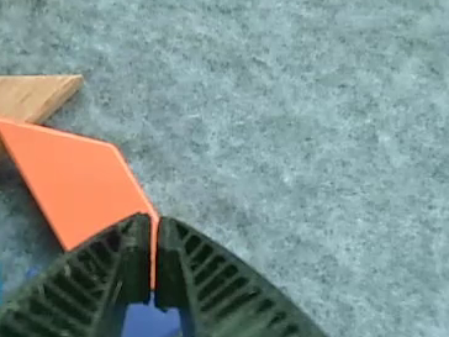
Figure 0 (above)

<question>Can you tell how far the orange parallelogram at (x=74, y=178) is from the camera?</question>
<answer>About 146 millimeters.</answer>
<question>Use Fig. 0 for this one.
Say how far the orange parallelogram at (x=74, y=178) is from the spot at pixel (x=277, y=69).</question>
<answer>My estimate is 74 millimeters.</answer>
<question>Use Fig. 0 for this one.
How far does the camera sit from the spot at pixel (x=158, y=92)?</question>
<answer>I'd say 172 millimeters.</answer>
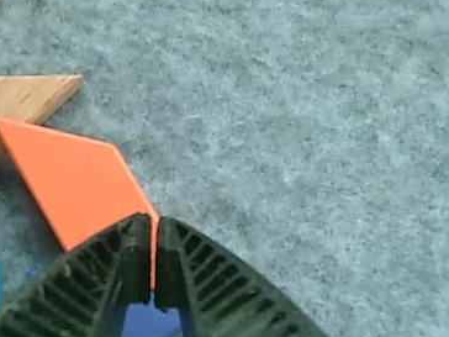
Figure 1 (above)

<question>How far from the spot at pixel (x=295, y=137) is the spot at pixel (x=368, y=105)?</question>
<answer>Looks like 26 millimeters.</answer>
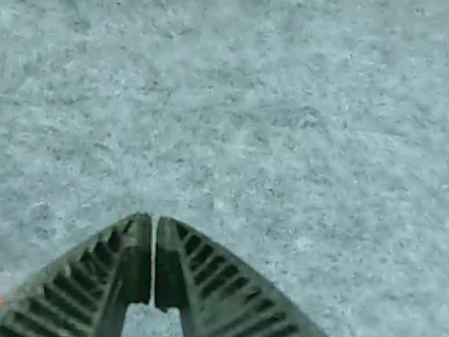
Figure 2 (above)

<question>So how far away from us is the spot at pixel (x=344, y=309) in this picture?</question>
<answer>I'd estimate 185 millimeters.</answer>
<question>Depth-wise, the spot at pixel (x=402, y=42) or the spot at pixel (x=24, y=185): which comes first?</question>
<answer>The spot at pixel (x=24, y=185), by the look of it.</answer>
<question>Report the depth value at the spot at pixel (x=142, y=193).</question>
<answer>Its depth is about 187 millimeters.</answer>
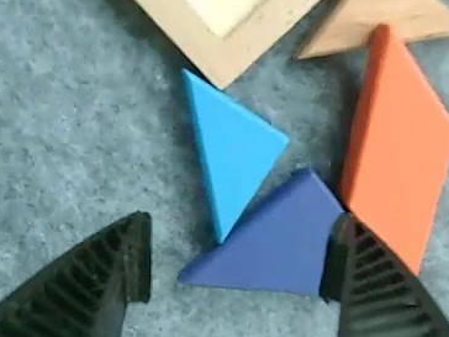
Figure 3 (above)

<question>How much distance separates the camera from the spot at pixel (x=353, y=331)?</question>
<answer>92 millimeters.</answer>
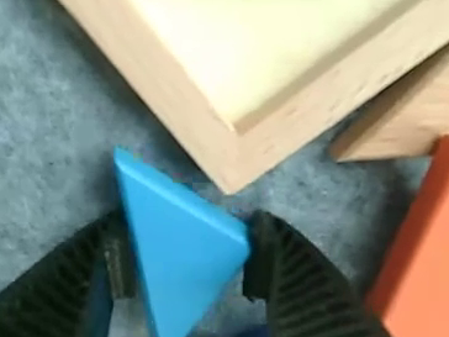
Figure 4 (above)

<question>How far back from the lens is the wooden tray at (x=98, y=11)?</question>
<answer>The wooden tray at (x=98, y=11) sits about 97 millimeters away.</answer>
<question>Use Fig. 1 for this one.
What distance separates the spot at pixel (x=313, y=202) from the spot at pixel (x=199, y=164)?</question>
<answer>They're about 36 millimeters apart.</answer>
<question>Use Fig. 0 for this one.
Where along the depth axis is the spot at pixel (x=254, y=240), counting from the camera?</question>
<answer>It's about 162 millimeters away.</answer>
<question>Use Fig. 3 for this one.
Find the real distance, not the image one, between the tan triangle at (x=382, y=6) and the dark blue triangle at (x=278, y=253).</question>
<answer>approx 71 millimeters</answer>
